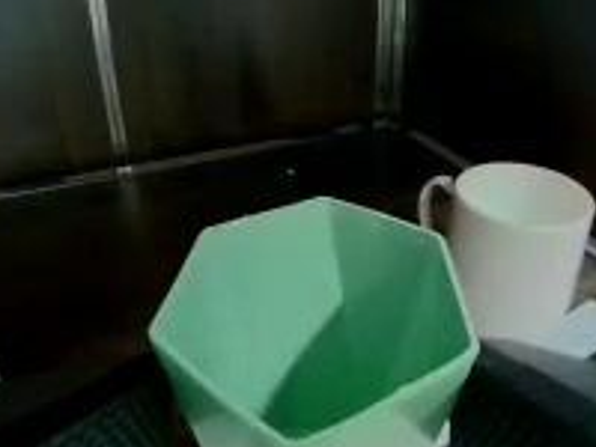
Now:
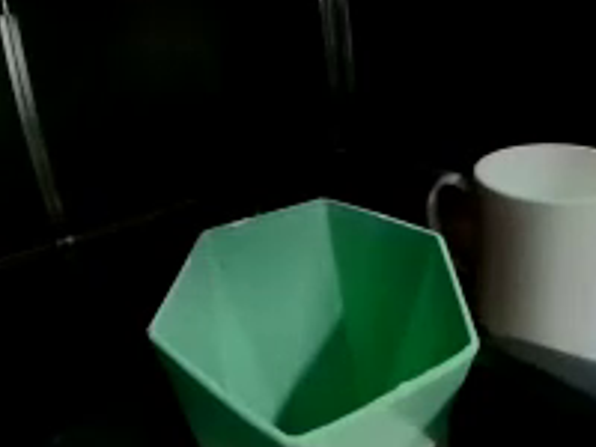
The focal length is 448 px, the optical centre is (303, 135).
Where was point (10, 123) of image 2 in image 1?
[88, 63]
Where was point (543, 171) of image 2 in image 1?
[515, 194]
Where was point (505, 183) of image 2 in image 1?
[479, 200]
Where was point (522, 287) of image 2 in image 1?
[476, 285]
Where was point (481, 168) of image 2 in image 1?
[463, 180]
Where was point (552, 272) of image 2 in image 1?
[501, 279]
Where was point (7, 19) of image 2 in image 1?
out of view
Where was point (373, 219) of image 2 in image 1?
on the gripper
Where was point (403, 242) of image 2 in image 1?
on the gripper
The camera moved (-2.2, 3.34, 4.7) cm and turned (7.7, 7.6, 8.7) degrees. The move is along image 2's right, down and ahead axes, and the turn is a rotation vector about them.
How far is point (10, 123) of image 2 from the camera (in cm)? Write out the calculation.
Same point in image 1: (88, 63)
Lens distortion: too large to triangulate
Estimated depth ≈ 37.5 cm
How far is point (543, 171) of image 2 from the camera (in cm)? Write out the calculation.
Same point in image 1: (515, 194)
Lens distortion: too large to triangulate
Estimated depth ≈ 22.4 cm
